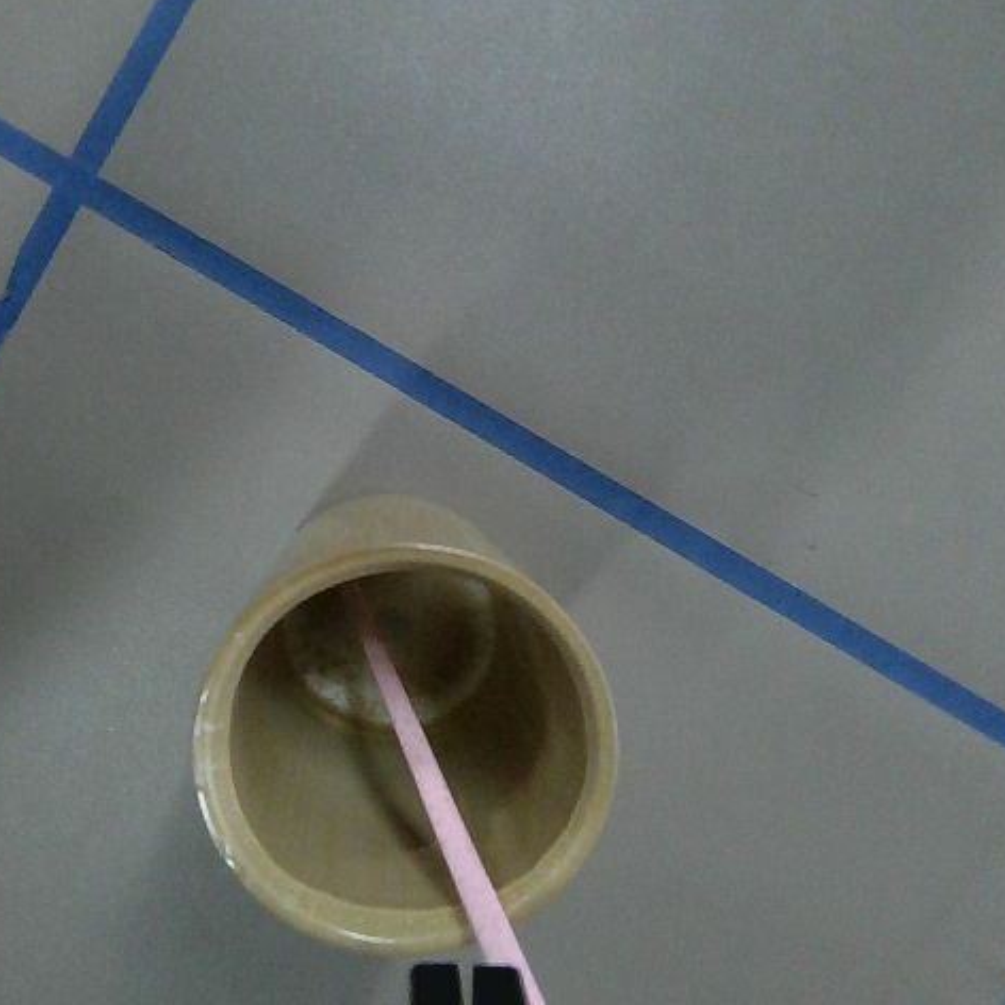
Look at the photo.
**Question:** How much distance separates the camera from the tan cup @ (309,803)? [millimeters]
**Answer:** ~235 mm

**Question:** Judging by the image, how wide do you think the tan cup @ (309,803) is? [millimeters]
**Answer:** ~84 mm

